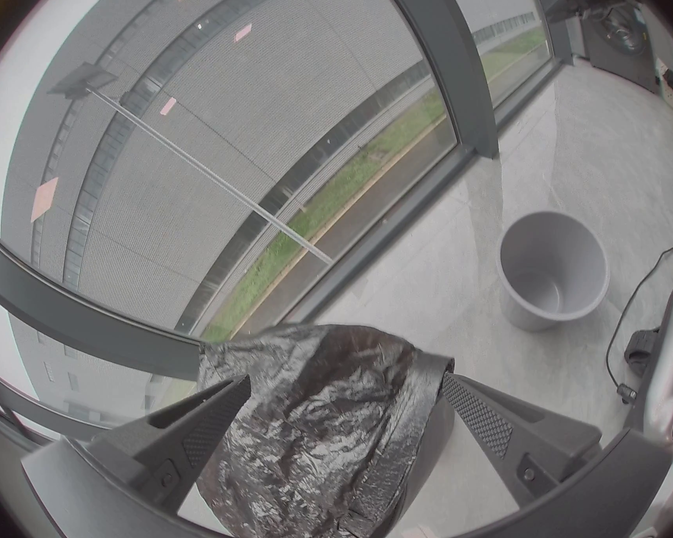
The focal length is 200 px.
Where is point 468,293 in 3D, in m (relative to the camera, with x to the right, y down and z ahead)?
(0.377, 0.068, 0.515)

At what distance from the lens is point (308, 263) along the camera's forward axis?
765 mm

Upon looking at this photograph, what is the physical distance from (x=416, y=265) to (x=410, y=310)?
15.4 centimetres

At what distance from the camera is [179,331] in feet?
2.149

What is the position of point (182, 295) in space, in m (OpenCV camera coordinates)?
(-0.521, 0.084, 0.594)

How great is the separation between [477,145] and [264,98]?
0.786m

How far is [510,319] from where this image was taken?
415mm

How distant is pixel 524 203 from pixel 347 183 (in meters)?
0.608

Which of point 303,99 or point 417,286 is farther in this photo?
point 417,286

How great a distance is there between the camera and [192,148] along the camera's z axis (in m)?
0.401

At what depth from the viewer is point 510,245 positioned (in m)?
0.335

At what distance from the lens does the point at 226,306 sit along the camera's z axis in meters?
0.702

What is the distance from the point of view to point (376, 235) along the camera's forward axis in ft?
2.468

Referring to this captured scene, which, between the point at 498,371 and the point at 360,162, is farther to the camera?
the point at 360,162

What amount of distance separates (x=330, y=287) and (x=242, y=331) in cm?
42.7

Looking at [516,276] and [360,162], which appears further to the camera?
[360,162]

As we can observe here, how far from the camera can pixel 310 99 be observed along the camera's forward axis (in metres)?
0.455

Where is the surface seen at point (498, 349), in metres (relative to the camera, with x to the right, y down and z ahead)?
(0.414, 0.203, 0.409)

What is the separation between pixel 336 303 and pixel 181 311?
57.6 centimetres

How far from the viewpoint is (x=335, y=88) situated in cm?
45.8

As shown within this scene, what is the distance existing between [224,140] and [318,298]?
600 millimetres
